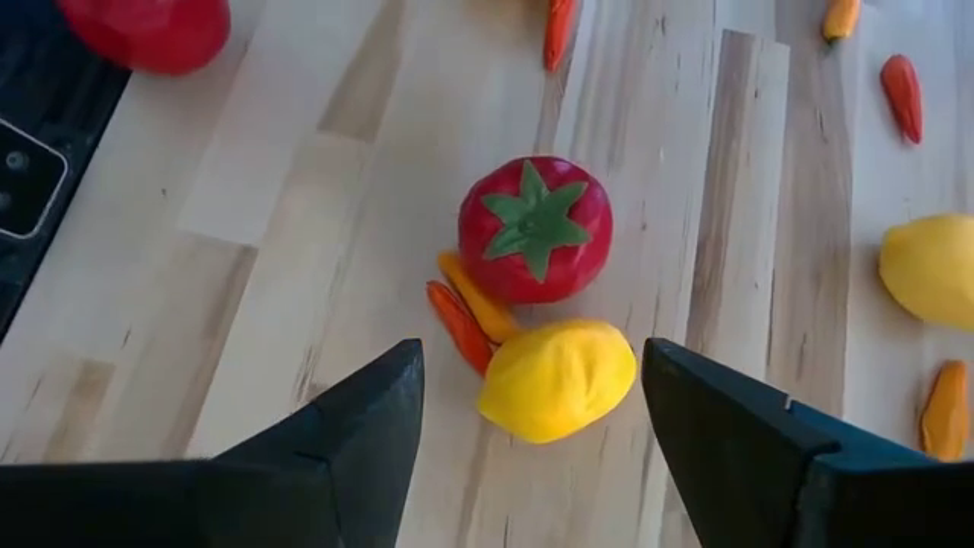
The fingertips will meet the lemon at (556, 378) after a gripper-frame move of 1.3 centimeters right, 5.1 centimeters down and 7.3 centimeters forward.
